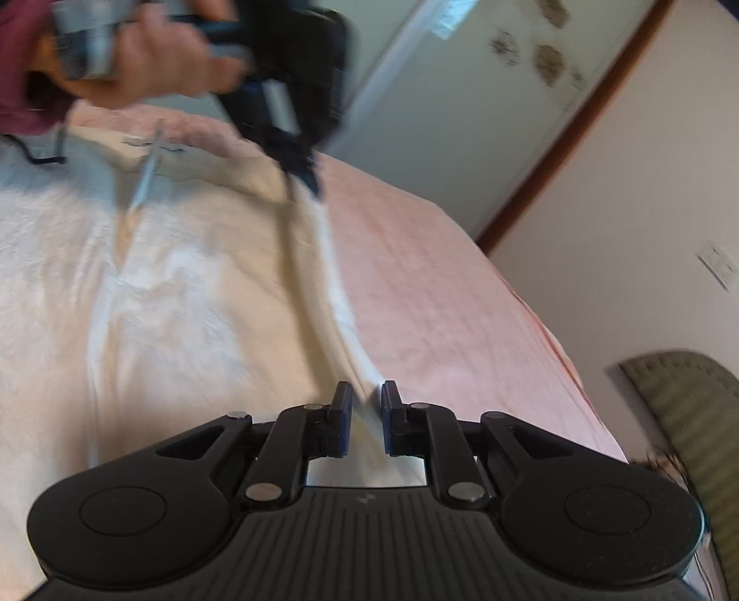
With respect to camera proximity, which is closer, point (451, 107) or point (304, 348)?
point (304, 348)

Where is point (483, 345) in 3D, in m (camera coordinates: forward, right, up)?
(0.358, 0.125, -0.035)

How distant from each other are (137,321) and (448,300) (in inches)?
12.42

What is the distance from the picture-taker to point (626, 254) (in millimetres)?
1025

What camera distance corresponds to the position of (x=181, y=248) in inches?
7.46

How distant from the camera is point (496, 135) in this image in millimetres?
1081

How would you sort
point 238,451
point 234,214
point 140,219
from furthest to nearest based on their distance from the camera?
point 234,214 > point 140,219 > point 238,451

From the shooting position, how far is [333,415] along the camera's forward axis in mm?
103

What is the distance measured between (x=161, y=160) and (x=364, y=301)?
228 mm

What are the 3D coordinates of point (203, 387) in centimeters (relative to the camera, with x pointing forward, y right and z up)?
(15.0, -7.9, -3.6)

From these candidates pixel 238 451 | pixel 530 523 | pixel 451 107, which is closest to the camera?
pixel 530 523

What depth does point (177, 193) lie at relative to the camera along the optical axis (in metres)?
0.226

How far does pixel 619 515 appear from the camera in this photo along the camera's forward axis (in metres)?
0.043

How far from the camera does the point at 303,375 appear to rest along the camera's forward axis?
0.195m

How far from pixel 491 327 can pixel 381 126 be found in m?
0.742

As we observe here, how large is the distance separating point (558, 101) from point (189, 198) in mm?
1430

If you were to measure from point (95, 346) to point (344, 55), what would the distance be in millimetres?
191

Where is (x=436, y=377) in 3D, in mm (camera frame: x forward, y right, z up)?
(275, 56, -53)

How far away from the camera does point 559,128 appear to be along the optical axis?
45.24 inches

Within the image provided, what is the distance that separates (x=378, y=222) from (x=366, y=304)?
6.68 inches

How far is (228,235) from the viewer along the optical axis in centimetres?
23.1

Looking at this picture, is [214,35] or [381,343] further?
[381,343]

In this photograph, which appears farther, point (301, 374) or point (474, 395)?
point (474, 395)
